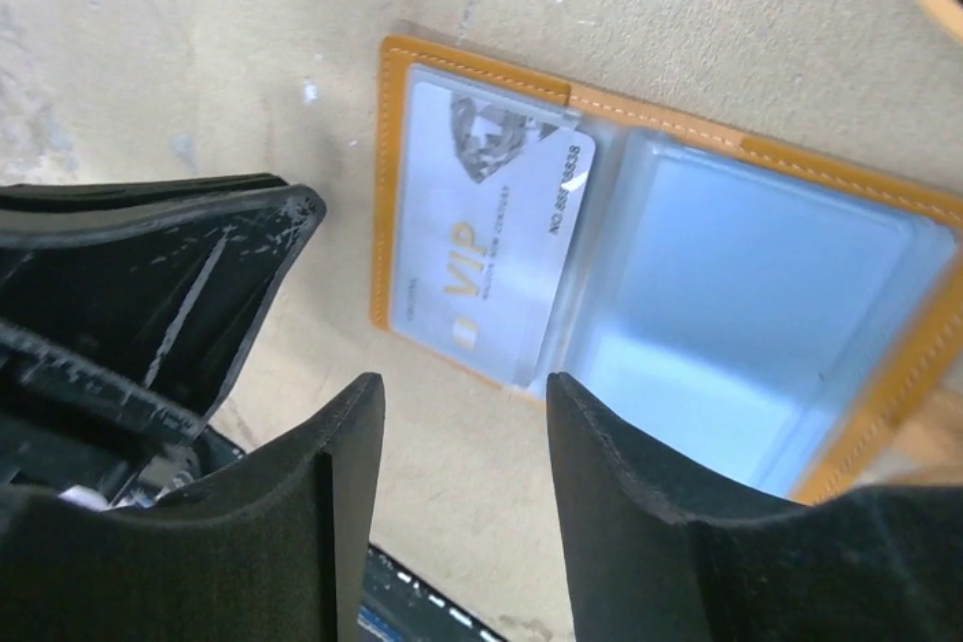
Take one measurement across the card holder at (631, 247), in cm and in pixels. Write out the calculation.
Physical span ~ 15.8 cm
Opposite edges: (375, 196), (944, 368)
Span in pixels = sqrt((944 - 375)**2 + (368 - 196)**2) = 594 px
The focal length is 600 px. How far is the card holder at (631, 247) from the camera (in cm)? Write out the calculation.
Depth = focal length * physical span / span in pixels = 600 * 15.8 / 594 = 16.0 cm
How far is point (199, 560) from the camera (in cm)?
4.9
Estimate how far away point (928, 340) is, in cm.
12.6
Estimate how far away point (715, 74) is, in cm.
13.2
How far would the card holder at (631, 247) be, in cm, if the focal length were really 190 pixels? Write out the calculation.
Depth = focal length * physical span / span in pixels = 190 * 15.8 / 594 = 5.1 cm
